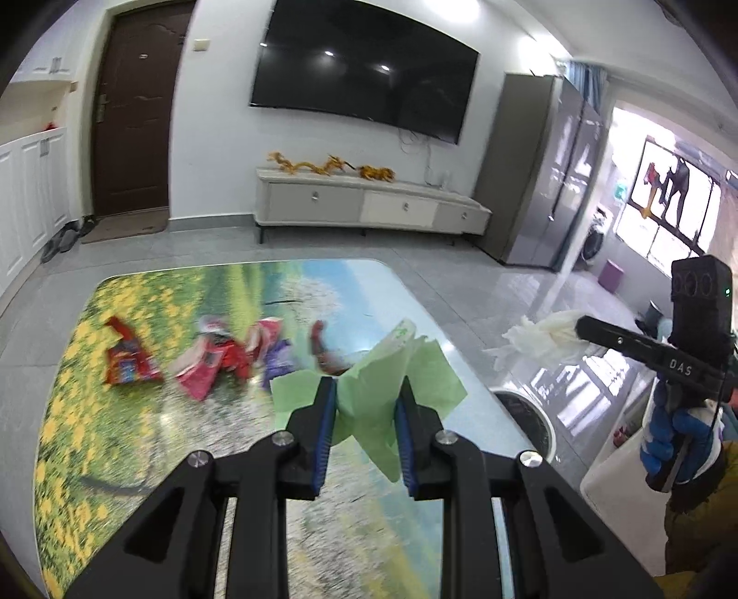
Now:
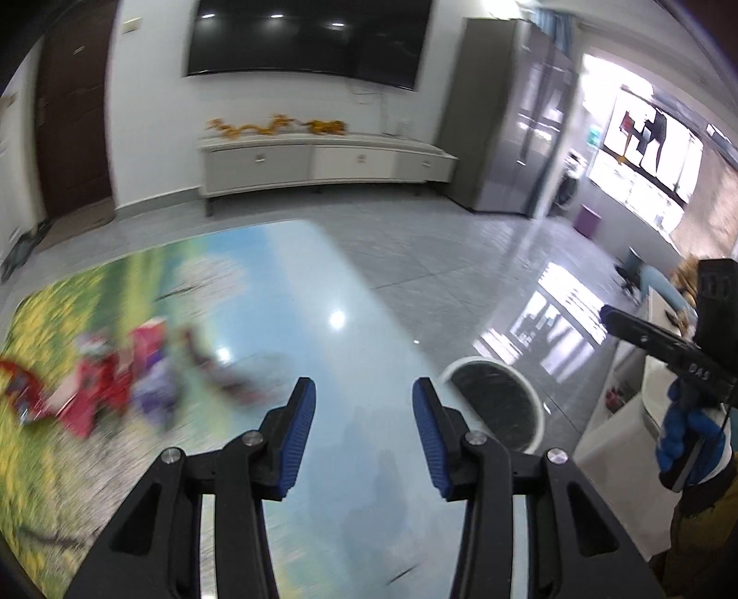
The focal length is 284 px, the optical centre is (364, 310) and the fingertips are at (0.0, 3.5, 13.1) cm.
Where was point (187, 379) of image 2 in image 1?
[307, 364]
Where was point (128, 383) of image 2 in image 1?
[252, 361]
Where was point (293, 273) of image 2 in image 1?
[377, 300]
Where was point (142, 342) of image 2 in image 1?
[266, 332]
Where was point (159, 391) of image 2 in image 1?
[289, 368]
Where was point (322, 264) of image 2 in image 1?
[398, 297]
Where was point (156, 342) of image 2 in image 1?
[276, 334]
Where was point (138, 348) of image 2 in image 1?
[263, 336]
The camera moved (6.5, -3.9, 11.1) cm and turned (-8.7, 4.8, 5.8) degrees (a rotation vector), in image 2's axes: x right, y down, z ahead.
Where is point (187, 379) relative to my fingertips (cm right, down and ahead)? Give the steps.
In image 1: (307, 364)
Lens distortion: too large to triangulate
Depth by eye ≈ 21.5 cm
Right of the camera ≈ -16.0 cm
Down from the camera ≈ 6.2 cm
Offset = (right, down, depth) − fingertips = (-16.0, 6.2, 21.5) − (0.0, 3.5, 13.1) = (-16.0, 2.7, 8.4) cm
Between the fingers? no
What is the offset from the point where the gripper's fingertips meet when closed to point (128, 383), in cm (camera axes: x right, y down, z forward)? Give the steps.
In image 1: (252, 361)
Lens distortion: too large to triangulate
Depth by eye ≈ 18.5 cm
Right of the camera ≈ -21.5 cm
Down from the camera ≈ 6.6 cm
Offset = (right, down, depth) − fingertips = (-21.5, 6.6, 18.5) − (0.0, 3.5, 13.1) = (-21.5, 3.1, 5.4) cm
Between the fingers? no
